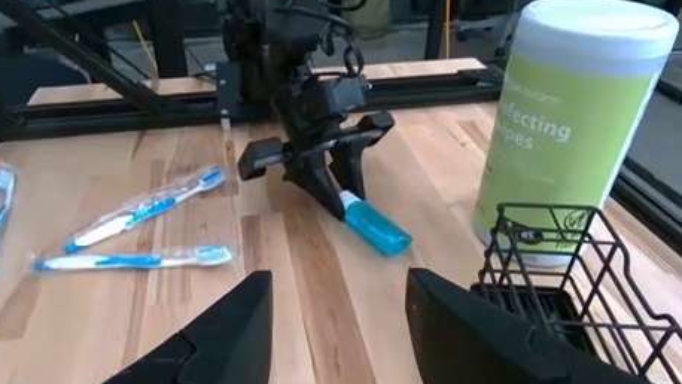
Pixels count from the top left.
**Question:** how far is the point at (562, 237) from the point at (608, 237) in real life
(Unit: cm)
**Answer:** 10.3 centimeters.

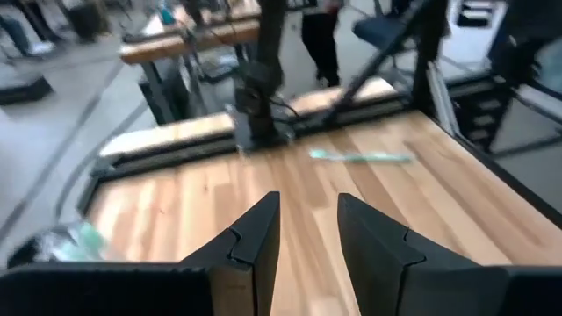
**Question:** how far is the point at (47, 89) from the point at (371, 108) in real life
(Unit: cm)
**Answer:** 385.7 centimeters.

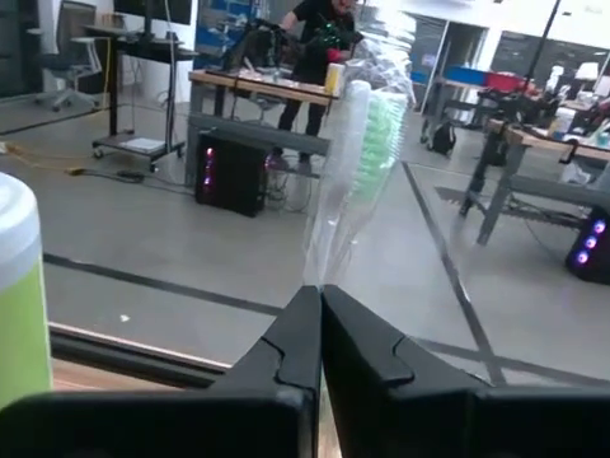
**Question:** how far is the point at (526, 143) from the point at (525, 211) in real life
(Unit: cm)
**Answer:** 58.2 centimeters.

